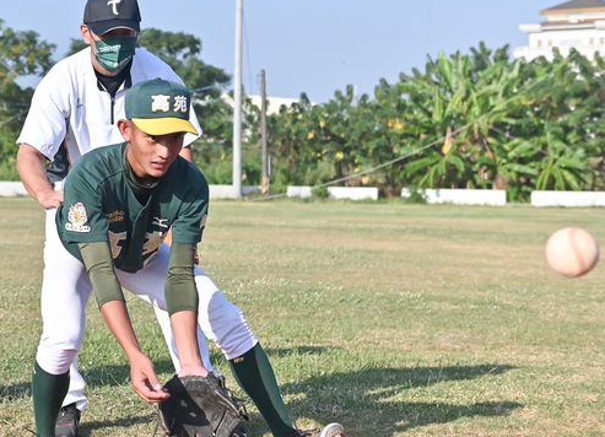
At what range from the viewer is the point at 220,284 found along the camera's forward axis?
13.6m

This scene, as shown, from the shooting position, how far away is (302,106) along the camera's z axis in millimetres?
50221

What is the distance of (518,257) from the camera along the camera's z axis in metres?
18.9

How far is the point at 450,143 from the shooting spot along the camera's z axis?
4471cm

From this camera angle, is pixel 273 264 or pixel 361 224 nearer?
pixel 273 264

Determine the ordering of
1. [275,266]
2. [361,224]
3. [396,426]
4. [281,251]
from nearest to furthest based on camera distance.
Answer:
1. [396,426]
2. [275,266]
3. [281,251]
4. [361,224]

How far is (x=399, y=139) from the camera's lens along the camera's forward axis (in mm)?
46469

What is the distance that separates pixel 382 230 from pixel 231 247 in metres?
6.83

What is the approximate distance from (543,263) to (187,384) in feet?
43.6

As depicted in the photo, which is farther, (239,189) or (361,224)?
(239,189)

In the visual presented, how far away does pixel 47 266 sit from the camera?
5264mm

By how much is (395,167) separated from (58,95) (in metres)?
41.1

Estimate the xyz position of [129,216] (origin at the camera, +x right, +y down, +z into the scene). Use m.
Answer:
(-0.76, -0.01, 4.91)

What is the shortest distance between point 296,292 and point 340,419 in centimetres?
646

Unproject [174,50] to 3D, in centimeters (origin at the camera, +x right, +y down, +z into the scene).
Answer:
(-649, -852, 5718)

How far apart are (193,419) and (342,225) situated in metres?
22.3

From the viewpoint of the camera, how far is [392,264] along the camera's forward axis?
55.5 feet

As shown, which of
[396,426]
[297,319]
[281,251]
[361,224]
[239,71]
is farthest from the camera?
[239,71]

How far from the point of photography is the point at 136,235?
196 inches

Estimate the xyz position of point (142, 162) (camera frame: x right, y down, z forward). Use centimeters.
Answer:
(-67, -23, 469)

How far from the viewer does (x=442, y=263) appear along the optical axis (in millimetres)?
17365

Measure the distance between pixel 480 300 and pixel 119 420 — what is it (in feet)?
23.1

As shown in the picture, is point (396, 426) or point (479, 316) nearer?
point (396, 426)
